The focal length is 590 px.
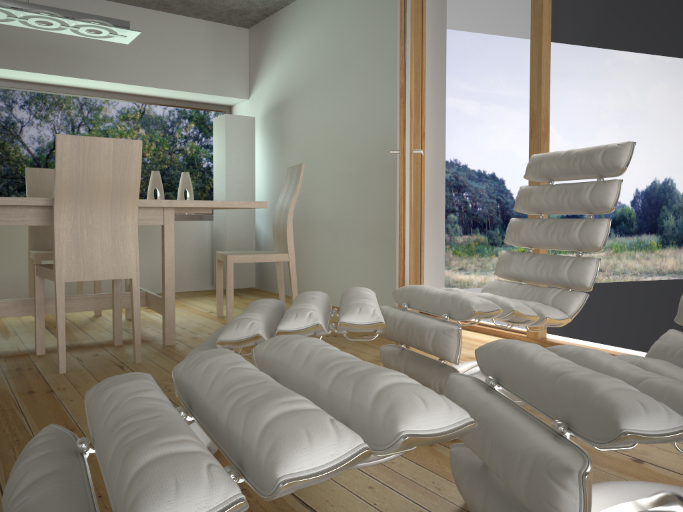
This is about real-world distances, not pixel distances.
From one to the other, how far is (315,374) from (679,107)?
2.28m

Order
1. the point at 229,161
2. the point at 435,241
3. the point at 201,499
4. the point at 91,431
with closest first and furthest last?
the point at 201,499 < the point at 91,431 < the point at 435,241 < the point at 229,161

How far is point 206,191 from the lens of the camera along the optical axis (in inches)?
230

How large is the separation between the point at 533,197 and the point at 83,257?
78.6 inches

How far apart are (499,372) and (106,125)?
4.88 meters

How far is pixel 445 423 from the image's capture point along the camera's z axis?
2.56 feet

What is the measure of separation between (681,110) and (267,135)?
3517mm

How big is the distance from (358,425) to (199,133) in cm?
531

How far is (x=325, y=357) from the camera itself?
40.0 inches

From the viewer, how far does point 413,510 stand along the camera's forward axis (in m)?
1.35

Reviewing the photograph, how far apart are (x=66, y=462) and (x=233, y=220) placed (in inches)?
167

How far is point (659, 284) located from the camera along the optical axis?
8.54 ft

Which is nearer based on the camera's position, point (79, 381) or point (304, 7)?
point (79, 381)

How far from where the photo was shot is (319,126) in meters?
4.59

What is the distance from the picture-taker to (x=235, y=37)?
217 inches

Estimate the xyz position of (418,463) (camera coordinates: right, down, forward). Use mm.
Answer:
(210, 614, 1609)

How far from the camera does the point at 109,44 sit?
16.0 feet

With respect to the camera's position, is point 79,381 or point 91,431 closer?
point 91,431

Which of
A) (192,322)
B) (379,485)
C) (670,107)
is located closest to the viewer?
(379,485)

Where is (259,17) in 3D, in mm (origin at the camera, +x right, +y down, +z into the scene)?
(-728, -1967, 5270)

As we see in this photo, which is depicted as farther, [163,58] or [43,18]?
[163,58]

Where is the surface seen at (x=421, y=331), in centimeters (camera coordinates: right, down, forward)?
(29, 33, 210)

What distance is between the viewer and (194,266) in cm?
535
